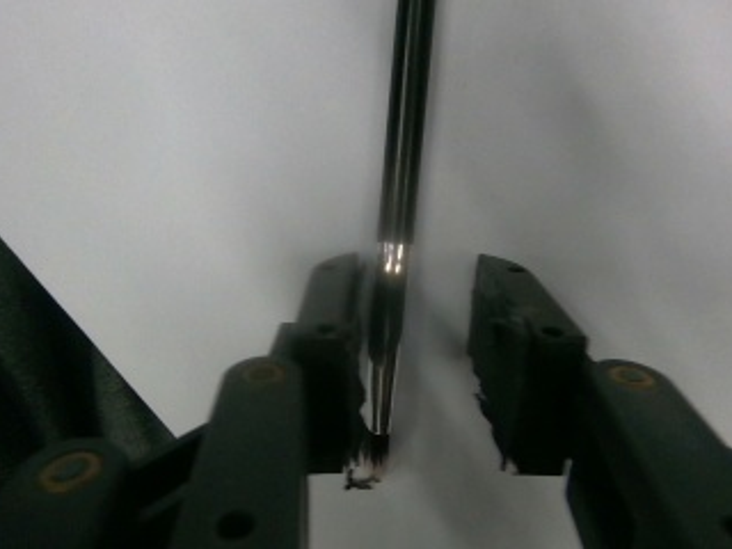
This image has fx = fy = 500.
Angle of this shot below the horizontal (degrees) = 81
